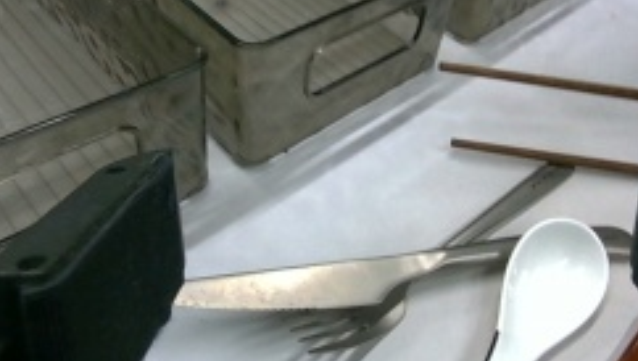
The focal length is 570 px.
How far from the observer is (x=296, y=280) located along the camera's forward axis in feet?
0.76

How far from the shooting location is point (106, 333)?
0.07m

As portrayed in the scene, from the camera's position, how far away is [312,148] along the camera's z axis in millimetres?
301

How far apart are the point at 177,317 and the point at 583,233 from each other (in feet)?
0.58

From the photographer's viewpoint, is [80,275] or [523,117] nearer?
[80,275]

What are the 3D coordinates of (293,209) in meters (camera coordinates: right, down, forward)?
(-0.011, 0.013, 0.275)

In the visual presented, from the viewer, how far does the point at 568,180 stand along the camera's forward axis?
0.30m

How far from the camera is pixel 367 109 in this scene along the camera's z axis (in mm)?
324

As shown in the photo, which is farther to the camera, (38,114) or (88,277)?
(38,114)

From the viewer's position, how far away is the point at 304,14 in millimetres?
378

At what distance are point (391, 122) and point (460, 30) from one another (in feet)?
0.34

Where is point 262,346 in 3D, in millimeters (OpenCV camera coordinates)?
(-22, 64, 231)

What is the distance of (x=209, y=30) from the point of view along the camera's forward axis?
0.24 meters

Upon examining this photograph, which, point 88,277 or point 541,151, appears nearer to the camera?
point 88,277

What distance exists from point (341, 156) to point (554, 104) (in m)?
0.14

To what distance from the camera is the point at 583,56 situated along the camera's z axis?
379 millimetres

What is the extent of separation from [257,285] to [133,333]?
14.6 centimetres

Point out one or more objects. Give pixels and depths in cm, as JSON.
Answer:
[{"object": "white ceramic spoon", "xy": [544, 288], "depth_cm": 24.2}, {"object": "fork", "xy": [373, 317], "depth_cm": 23.8}, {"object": "knife", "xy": [333, 283], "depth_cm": 23.3}]
